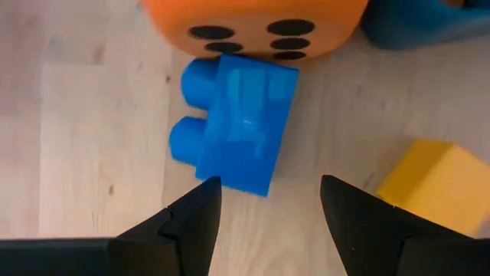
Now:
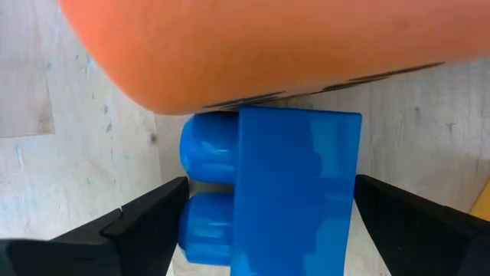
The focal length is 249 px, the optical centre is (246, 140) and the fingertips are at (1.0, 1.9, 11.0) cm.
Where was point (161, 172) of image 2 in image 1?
[168, 103]
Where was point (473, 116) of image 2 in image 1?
[401, 101]
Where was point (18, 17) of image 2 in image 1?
out of view
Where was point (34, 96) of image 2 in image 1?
[96, 38]
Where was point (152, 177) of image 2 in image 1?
[162, 105]
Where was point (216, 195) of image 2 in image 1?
[200, 118]
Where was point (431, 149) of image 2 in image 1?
[366, 120]
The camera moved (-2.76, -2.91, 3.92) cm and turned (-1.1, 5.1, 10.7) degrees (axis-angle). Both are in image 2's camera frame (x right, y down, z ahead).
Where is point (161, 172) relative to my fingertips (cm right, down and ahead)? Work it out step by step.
Match in image 1: (168, 103)
Lens distortion: small
Without the rotation = (168, 103) rotated by (1.1, -5.1, -10.7) degrees = (137, 115)
Disparity in y = 115 − 172 = -57 px
Pixels from centre = 115 − 140 = -25 px
Depth = (focal length × move down − pixels from centre × move ahead) ÷ disparity = (249 × (-2.91) − (-25) × 3.92) ÷ (-57) = (-724.59 − (-98)) ÷ (-57) = -626.59 ÷ (-57) = 11.0 cm
Right of the camera = (x − centre x) × depth ÷ focal length = (161 − 246) × 11.0 ÷ 249 = -3.8 cm
Down from the camera = (y − centre y) × depth ÷ focal length = (172 − 140) × 11.0 ÷ 249 = 1.4 cm
From the fingertips = (right, down, depth) − fingertips = (-3.8, 1.4, 11.0) − (1.0, 1.9, 11.0) = (-4.8, -0.5, 0.0) cm
Is that point where the fingertips would close? maybe
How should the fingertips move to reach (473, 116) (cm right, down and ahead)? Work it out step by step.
Match in image 1: (401, 101)
Lens distortion: small
Without the rotation = (401, 101) rotated by (1.1, -5.1, -10.7) degrees = (363, 73)
Disparity in x = 363 − 473 = -110 px
Pixels from centre = 363 − 246 = 117 px
Depth = (focal length × move right − pixels from centre × move ahead) ÷ disparity = (249 × (-2.76) − 117 × 3.92) ÷ (-110) = (-687.24 − 458.64) ÷ (-110) = -1145.88 ÷ (-110) = 10.4 cm
Right of the camera = (x − centre x) × depth ÷ focal length = (473 − 246) × 10.4 ÷ 249 = 9.5 cm
Down from the camera = (y − centre y) × depth ÷ focal length = (116 − 140) × 10.4 ÷ 249 = -1.0 cm
From the fingertips = (right, down, depth) − fingertips = (9.5, -1.0, 10.4) − (1.0, 1.9, 11.0) = (8.5, -2.9, -0.6) cm
Is that point where the fingertips would close? no
